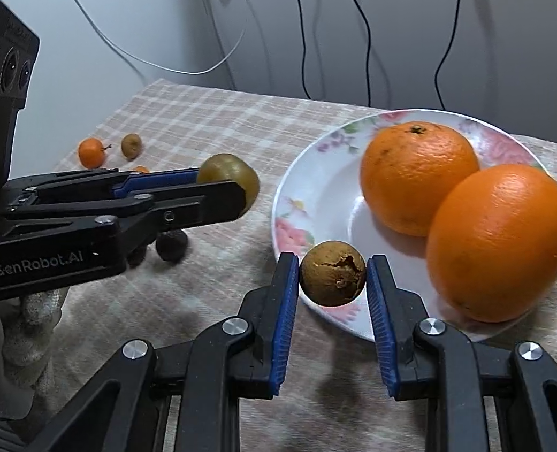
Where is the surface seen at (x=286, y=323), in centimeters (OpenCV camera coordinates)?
(0.2, 2.8, 9.0)

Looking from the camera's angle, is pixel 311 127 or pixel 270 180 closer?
pixel 270 180

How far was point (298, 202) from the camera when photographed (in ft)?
0.668

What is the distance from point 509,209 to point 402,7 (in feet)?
1.232

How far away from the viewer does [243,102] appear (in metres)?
0.352

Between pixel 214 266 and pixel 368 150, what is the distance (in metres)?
0.127

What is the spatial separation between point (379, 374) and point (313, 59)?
486mm

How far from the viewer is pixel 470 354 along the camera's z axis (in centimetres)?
6.4

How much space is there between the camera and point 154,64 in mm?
484

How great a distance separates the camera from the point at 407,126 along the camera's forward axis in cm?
17.1

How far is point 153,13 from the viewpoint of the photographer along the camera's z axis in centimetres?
43.7

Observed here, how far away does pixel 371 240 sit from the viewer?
197mm

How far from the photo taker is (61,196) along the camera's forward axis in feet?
0.477

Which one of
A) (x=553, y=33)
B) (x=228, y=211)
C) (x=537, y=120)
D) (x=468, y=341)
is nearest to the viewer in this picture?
(x=468, y=341)

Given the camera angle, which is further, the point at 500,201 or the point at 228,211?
the point at 228,211

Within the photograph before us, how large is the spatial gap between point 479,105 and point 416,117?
0.844 feet

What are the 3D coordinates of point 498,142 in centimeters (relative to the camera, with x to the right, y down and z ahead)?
(15.0, -5.5, 18.4)
